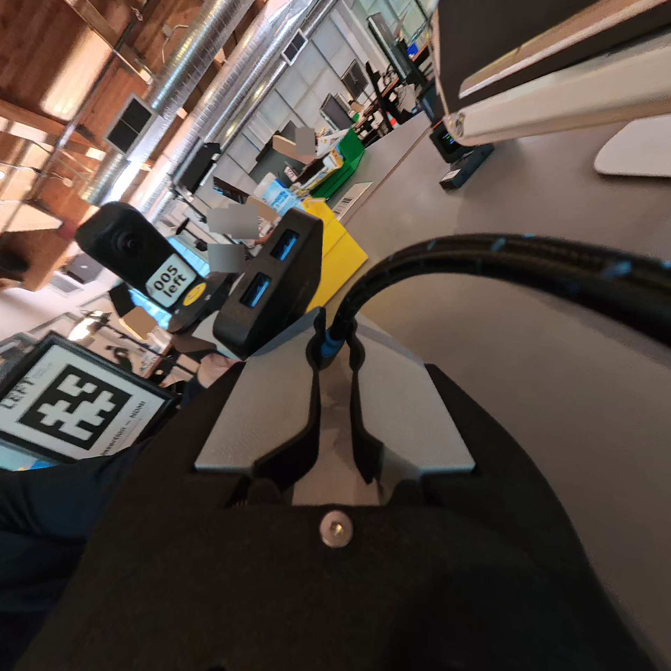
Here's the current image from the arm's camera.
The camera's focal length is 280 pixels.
(1) Would the switch at (272, 287) be farther from the viewpoint than the black-and-white marker card at (72, 403)? Return JSON.
Solution: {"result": false}
(2) Would the spot at (185, 376) be farther from the viewpoint than the spot at (558, 95)? Return JSON.
Solution: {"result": true}
(3) Would the spot at (218, 505) be farther from the viewpoint than the spot at (54, 105)? Return JSON.
Solution: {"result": false}
(4) Would the spot at (502, 117) be farther from the viewpoint than the spot at (665, 51)? Return JSON.
Solution: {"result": true}
(5) From this vantage point, how far off is the spot at (37, 127), in mm? Return JSON.
Solution: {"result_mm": 2876}
(6) What is the distance between the switch at (272, 287) and the black-and-white marker card at (72, 403), measured point to point, in mm? Return JSON.
Solution: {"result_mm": 822}
